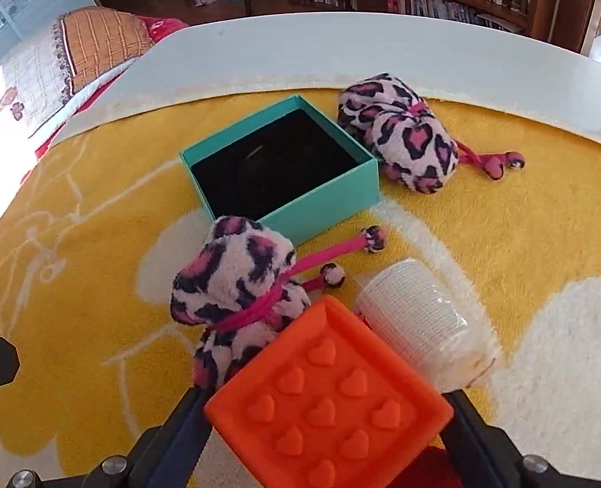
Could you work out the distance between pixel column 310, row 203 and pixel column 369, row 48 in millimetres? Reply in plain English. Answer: distance from pixel column 310, row 203 to pixel column 369, row 48 is roughly 221 mm
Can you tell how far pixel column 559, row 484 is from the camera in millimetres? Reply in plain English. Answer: Pixel column 559, row 484 lies at roughly 49 mm from the camera.
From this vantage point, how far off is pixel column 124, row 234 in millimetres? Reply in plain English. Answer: From where the picture was taken, pixel column 124, row 234 is about 214 mm away.
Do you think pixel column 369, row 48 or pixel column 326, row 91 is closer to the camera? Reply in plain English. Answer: In the comparison between pixel column 369, row 48 and pixel column 326, row 91, the closer to the camera is pixel column 326, row 91.
